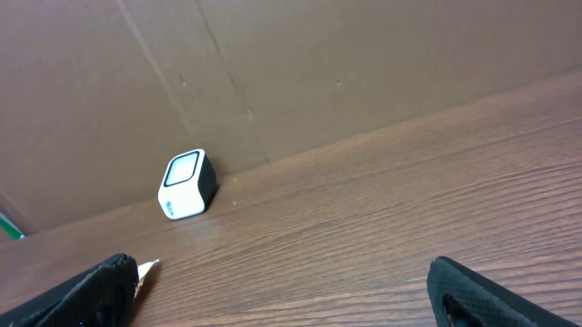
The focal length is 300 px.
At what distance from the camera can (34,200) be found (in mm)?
826

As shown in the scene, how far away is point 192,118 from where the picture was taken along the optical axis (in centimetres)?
64.2

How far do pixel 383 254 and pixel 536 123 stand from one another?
321 mm

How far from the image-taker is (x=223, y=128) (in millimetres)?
645

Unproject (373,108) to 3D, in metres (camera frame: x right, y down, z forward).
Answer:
(0.170, -0.108, 0.590)

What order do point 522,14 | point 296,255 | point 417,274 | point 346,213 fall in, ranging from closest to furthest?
point 417,274 → point 296,255 → point 346,213 → point 522,14

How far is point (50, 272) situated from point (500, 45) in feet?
3.10

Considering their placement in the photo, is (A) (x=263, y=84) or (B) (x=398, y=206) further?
(A) (x=263, y=84)

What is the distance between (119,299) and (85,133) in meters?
0.75

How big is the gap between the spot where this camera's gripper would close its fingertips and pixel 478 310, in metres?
0.05

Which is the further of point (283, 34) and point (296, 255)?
point (283, 34)

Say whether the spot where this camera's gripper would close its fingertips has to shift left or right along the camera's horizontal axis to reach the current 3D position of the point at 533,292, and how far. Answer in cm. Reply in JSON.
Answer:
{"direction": "right", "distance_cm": 19.7}

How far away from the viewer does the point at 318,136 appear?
631 mm

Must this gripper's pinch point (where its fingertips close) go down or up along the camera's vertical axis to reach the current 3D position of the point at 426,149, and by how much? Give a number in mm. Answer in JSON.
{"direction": "up", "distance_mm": 56}

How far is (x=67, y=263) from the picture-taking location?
588 mm

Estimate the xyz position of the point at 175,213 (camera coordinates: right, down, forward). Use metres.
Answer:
(-0.220, 0.100, 0.570)

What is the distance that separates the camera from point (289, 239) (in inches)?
15.96

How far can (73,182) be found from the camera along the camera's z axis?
0.77 metres

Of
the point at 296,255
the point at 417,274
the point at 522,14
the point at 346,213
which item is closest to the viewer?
the point at 417,274

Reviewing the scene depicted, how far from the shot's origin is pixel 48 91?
64.8 cm

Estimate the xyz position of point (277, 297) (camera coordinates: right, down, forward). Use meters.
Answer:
(-0.012, 0.150, 0.325)

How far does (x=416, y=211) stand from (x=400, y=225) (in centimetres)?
3.0

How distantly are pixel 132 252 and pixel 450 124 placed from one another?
612mm

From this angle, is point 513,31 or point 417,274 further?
point 513,31

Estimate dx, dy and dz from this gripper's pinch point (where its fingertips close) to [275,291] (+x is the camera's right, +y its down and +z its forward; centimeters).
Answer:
(-1.4, 11.1, 23.9)

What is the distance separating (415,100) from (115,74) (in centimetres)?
61.1

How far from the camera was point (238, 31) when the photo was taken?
545 mm
